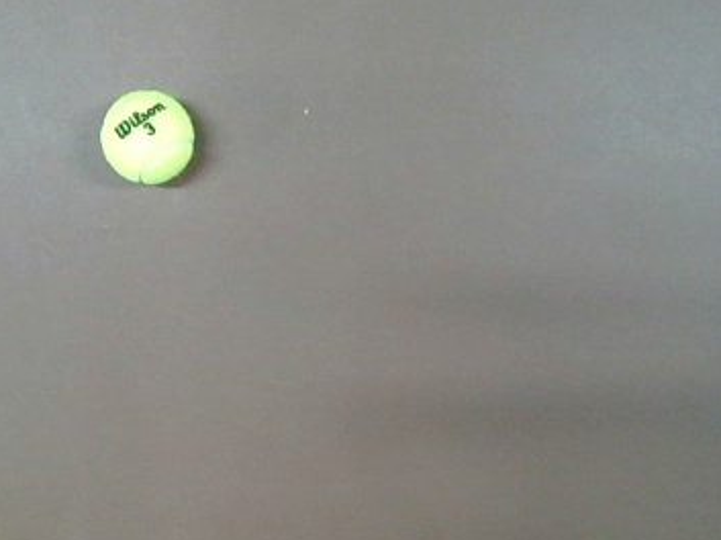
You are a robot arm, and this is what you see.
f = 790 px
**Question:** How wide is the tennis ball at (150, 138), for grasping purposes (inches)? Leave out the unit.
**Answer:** 2.7

